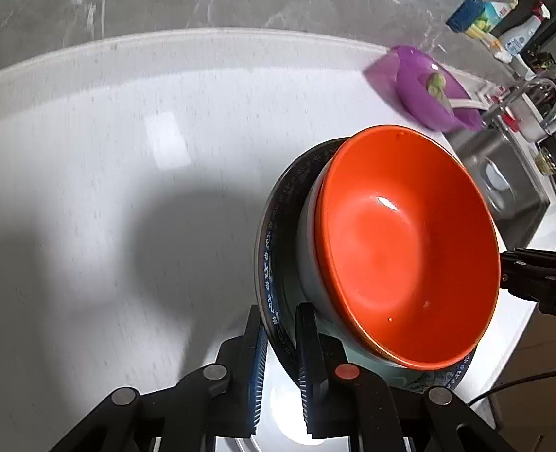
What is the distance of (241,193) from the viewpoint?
0.31 meters

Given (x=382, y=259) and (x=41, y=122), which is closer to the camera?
(x=382, y=259)

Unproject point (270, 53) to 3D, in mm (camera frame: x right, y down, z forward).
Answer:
(-12, -261, 397)

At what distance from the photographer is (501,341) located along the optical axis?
1.240ft

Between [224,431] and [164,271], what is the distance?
211mm

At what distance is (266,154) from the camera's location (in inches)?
13.73

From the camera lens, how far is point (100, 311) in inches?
8.49

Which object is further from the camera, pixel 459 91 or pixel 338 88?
pixel 459 91

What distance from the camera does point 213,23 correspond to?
318 mm

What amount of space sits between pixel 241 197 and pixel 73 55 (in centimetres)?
27.0

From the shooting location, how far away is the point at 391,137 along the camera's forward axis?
13.6 centimetres

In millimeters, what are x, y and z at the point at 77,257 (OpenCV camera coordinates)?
(-182, 27, 225)

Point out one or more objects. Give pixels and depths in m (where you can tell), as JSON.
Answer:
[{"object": "sink", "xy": [502, 179], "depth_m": 0.950}, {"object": "grey-white bowl", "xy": [310, 261], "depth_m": 0.107}, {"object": "purple bowl", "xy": [426, 86]}, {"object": "white counter", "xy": [98, 198], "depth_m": 0.255}, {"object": "orange bowl", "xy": [405, 252], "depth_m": 0.154}]

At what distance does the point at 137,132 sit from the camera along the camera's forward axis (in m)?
0.30

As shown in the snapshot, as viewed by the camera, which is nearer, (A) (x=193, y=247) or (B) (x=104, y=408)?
(B) (x=104, y=408)

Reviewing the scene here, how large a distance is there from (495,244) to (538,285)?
4.8cm

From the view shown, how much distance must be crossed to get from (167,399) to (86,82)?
377 millimetres

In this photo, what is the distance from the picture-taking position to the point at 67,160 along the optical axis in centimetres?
25.6
